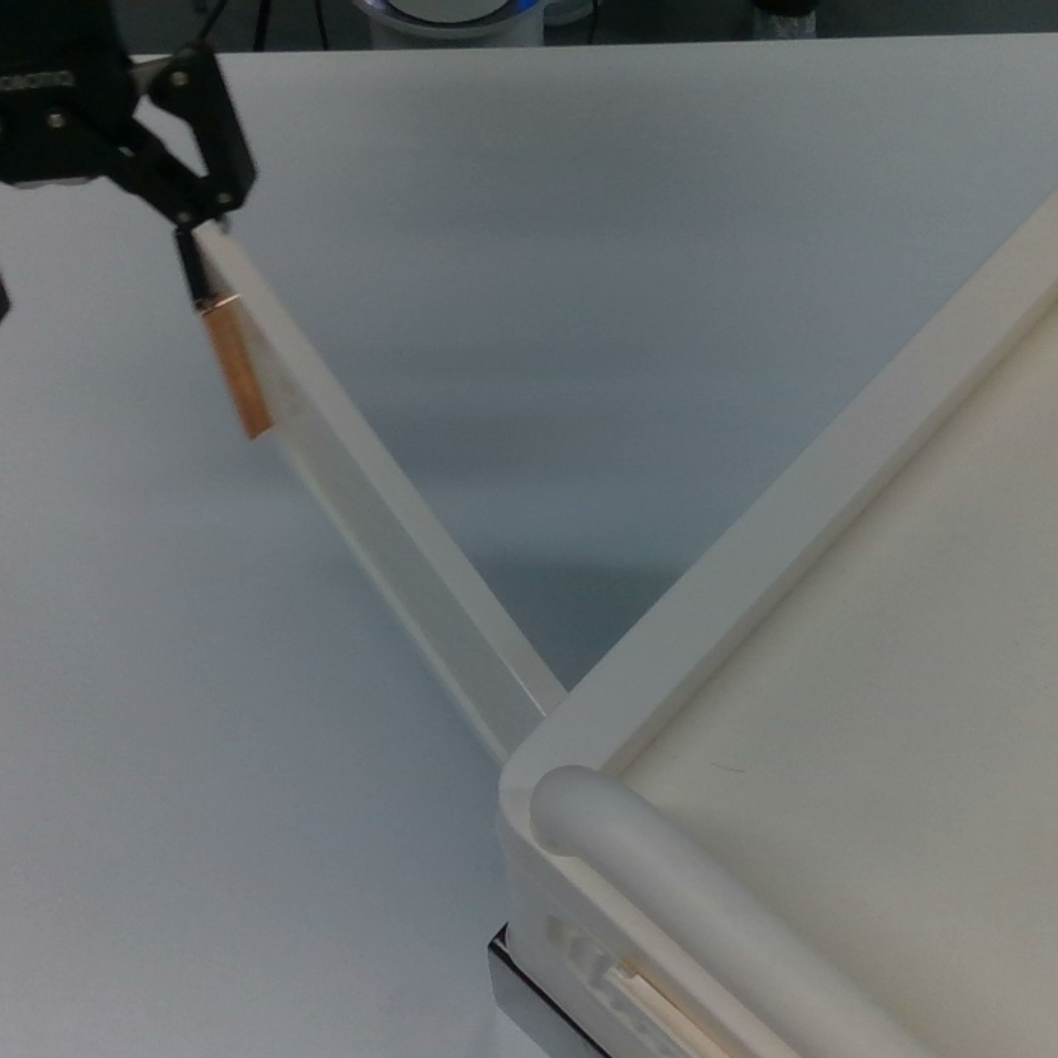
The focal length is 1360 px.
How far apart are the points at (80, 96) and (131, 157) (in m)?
0.03
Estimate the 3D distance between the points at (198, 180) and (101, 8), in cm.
7.5
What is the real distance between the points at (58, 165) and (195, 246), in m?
0.06
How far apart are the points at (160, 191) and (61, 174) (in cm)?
3.9
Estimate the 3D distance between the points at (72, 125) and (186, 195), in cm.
4.9
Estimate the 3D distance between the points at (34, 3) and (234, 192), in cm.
9.6
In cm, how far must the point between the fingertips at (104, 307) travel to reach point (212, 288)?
5.2
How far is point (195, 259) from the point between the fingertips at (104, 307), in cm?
5.5
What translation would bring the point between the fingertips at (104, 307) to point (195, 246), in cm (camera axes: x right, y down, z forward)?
4.6, -2.0, -2.6
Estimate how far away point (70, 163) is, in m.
0.53
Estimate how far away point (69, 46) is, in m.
0.49
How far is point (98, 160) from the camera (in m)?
0.53
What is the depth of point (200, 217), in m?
0.54
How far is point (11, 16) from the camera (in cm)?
47.6
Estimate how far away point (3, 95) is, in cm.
51.6
